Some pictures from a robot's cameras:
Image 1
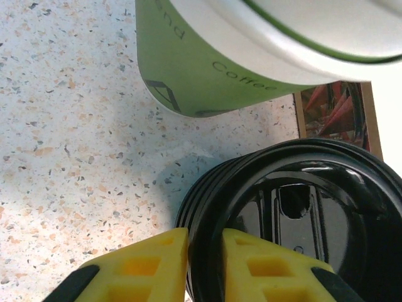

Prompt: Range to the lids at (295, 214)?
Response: 11.0 cm.

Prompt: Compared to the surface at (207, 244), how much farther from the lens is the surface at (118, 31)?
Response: 5.2 cm.

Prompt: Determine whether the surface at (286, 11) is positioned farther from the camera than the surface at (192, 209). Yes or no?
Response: No.

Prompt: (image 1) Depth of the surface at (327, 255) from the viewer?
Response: 11.2 cm.

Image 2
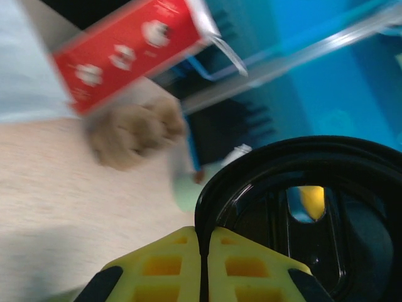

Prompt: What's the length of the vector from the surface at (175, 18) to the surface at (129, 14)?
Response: 6.8 cm.

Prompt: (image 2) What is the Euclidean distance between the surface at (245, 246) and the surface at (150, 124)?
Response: 42.4 cm.

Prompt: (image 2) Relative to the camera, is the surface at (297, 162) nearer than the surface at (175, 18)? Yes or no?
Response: Yes.

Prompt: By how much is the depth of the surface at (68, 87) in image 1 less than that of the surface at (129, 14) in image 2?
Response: 23.1 cm.

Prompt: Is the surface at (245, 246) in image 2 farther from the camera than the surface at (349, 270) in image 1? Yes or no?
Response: No.

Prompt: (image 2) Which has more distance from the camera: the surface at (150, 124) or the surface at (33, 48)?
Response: The surface at (150, 124).

